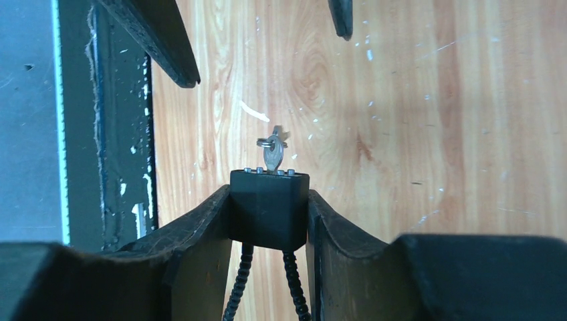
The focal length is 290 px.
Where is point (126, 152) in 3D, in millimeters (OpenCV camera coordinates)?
(-164, -6, 302)

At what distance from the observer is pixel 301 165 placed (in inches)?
9.60

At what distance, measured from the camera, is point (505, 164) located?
0.198 m

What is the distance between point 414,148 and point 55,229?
39.6 cm

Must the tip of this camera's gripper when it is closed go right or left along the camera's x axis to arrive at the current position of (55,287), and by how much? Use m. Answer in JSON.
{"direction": "left", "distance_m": 0.025}

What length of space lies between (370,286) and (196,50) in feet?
0.900

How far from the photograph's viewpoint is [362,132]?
22.8 centimetres

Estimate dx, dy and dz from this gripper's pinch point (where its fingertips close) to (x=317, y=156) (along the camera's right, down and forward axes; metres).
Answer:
(0.036, -0.020, 0.090)

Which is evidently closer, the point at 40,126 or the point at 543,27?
the point at 543,27

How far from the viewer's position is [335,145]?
23.4 cm

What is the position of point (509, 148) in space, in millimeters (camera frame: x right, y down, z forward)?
(159, -7, 197)

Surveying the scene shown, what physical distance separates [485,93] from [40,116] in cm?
45.2

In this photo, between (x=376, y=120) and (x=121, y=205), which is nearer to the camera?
(x=376, y=120)

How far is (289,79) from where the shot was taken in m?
0.246

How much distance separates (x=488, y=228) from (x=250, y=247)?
0.178m

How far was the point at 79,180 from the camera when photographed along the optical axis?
320 mm

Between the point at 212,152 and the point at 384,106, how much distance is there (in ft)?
0.510

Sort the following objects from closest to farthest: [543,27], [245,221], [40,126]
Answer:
[245,221]
[543,27]
[40,126]

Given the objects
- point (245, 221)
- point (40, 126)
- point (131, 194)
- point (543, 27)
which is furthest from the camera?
point (40, 126)

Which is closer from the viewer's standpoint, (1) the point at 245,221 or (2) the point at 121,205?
(1) the point at 245,221

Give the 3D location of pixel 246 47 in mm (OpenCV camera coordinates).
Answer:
(-31, -100, 258)

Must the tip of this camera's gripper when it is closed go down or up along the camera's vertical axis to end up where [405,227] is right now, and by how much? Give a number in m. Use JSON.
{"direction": "down", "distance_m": 0.034}

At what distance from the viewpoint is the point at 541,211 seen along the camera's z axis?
0.630 feet

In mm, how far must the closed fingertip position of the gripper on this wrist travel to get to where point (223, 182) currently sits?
127

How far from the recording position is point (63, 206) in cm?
33.0

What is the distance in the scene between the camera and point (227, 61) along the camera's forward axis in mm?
264

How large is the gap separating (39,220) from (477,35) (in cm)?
48.1
